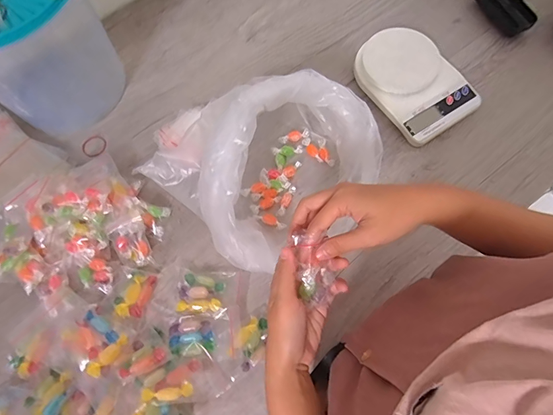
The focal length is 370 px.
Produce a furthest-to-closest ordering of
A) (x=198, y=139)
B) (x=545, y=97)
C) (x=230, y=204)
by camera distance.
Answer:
1. (x=545, y=97)
2. (x=198, y=139)
3. (x=230, y=204)

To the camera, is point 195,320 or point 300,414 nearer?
point 300,414

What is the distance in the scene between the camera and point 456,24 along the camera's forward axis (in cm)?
62.0

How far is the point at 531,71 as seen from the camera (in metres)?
0.57

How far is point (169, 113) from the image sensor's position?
1.878ft

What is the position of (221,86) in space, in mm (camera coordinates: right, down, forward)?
(-88, -194, 587)

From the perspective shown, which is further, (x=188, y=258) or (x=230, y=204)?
(x=188, y=258)

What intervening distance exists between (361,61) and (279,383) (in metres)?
0.46

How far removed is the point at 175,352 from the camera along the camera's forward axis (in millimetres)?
434

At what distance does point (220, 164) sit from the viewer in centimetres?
38.3

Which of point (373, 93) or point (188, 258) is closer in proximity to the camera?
point (188, 258)

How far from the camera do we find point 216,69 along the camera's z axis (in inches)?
23.90

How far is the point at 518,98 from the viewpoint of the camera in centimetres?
55.6

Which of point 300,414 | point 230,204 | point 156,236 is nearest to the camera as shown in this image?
point 300,414

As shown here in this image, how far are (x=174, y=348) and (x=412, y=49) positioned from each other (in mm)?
537

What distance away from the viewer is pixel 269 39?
0.62m

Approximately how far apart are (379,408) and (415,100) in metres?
0.44

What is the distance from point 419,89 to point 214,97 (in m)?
0.31

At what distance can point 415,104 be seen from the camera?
0.54 meters

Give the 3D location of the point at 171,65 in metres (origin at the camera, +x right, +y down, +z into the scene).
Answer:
(-0.175, -0.238, 0.612)

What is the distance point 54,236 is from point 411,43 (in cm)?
57.9

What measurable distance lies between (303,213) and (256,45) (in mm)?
387

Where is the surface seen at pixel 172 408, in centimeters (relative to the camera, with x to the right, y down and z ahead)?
(-11.4, 22.0, 40.3)
